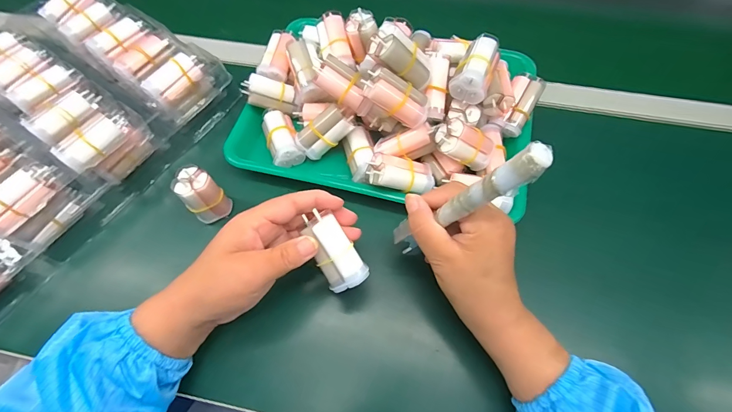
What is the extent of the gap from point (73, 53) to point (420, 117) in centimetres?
46.4

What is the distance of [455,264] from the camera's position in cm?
27.0

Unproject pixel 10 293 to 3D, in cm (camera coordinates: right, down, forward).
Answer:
(-35.9, 8.8, 35.8)

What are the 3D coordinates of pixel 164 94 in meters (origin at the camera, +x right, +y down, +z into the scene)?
(-0.226, -0.125, 0.397)

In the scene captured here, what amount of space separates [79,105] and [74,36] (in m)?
0.114

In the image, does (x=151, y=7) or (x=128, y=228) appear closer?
(x=128, y=228)

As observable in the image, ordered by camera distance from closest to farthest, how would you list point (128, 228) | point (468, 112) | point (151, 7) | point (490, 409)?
point (490, 409) < point (468, 112) < point (128, 228) < point (151, 7)

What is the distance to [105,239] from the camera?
391mm

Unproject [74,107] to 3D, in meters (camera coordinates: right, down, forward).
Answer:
(-0.320, -0.108, 0.389)

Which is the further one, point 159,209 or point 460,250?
point 159,209

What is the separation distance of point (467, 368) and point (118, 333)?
28.8 cm

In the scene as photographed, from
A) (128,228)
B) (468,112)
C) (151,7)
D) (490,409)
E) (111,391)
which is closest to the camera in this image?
(111,391)

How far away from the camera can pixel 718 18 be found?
54.98 inches

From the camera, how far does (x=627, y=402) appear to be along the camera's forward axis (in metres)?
0.236

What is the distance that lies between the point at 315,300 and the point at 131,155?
0.893 ft

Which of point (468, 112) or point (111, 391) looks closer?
point (111, 391)

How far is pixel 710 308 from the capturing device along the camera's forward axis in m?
0.833

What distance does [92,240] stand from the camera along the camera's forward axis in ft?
1.258

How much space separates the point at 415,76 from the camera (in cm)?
35.1

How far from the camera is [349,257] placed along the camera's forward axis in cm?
29.1

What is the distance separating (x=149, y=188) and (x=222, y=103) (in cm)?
14.1

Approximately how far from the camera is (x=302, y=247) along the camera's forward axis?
0.923 feet

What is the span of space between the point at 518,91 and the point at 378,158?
6.99 inches
